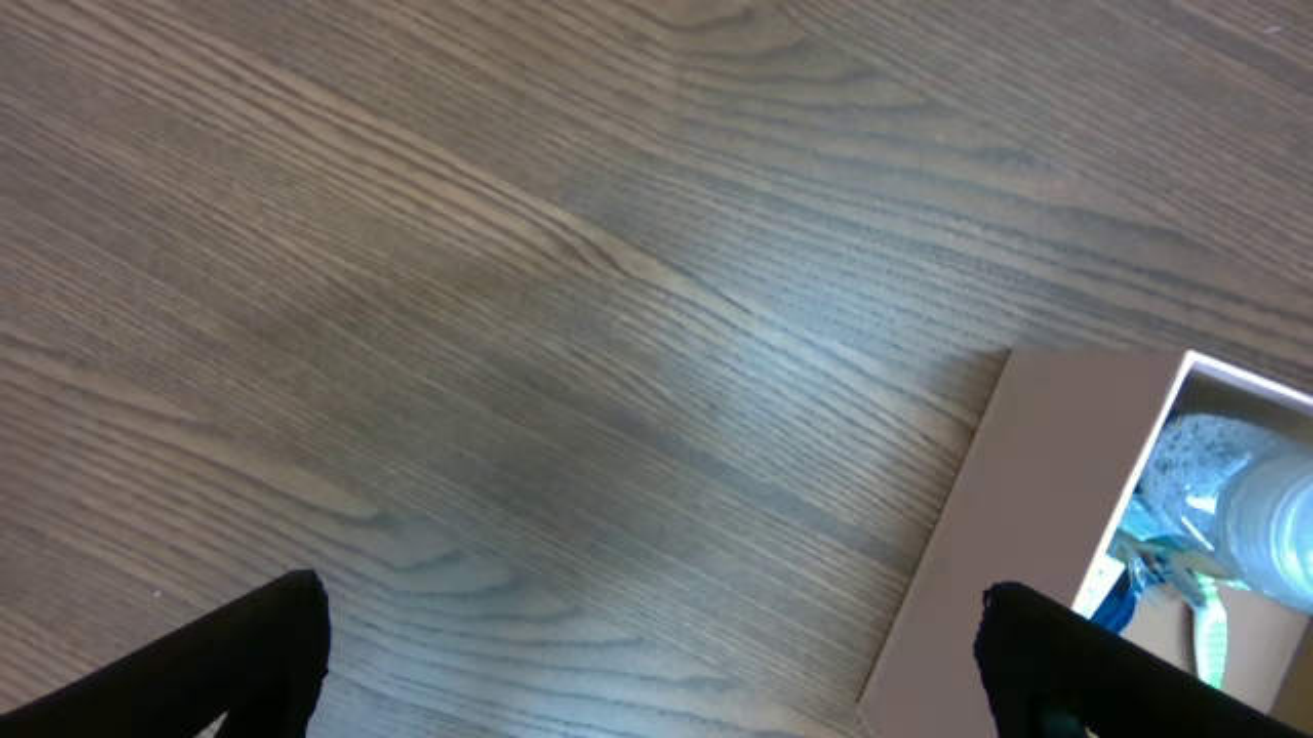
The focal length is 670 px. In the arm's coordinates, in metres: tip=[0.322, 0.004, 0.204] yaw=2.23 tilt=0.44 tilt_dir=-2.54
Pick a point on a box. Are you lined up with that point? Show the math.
Box: pixel (1082, 406)
Going straight down, the gripper lands at: (643, 437)
Error right in the image ≈ 0.159 m
Error up in the image ≈ 0.020 m
Image right, in the arm's axes = (cos(yaw), sin(yaw)) = (cos(2.23), sin(2.23)) = (-0.612, 0.790)
Image up, in the arm's axes = (-sin(yaw), cos(yaw)) = (-0.790, -0.612)
Move = error right × image right + error up × image up = 0.159 × (-0.612, 0.790) + 0.020 × (-0.790, -0.612) = (-0.113, 0.113) m
Goal = tip + move = (0.322, 0.004) + (-0.113, 0.113) = (0.209, 0.117) m
Distance to move = √((-0.113)² + 0.113²) = 0.160 m
Lined up (within 0.02 m)? 0.160 ≥ 0.02, so no
